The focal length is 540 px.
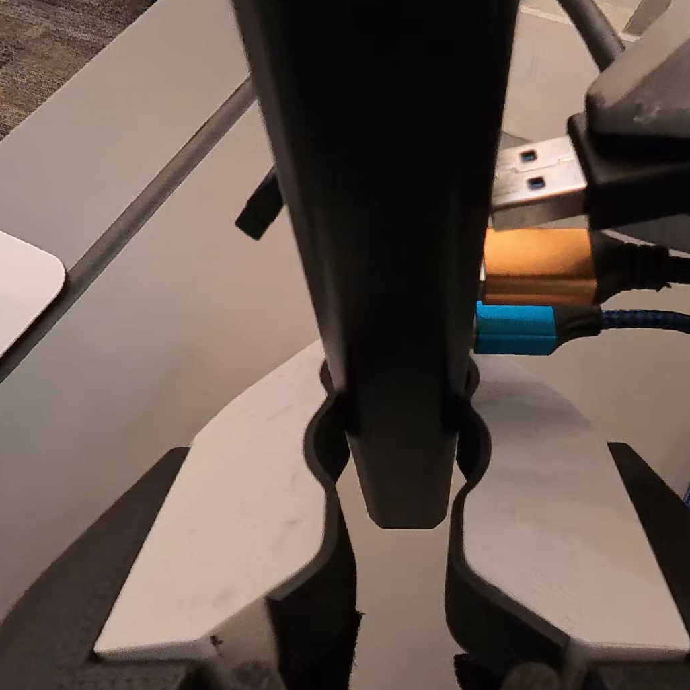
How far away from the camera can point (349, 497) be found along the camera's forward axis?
1.015 feet

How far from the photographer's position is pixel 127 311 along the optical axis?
15.92 inches

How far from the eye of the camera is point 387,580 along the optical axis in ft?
0.927

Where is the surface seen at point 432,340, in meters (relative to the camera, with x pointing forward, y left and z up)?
(0.080, -0.014, 0.000)

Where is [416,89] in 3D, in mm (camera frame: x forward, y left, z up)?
(50, -7, 22)

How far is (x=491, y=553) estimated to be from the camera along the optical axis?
70mm

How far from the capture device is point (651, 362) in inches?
12.54

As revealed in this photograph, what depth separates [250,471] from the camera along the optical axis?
89 mm

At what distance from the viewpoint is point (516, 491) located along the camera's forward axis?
0.262ft

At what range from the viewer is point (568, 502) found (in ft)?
0.252

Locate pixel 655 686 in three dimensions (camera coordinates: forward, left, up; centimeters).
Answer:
(5.3, -3.4, -3.7)

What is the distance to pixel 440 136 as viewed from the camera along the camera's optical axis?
53 mm
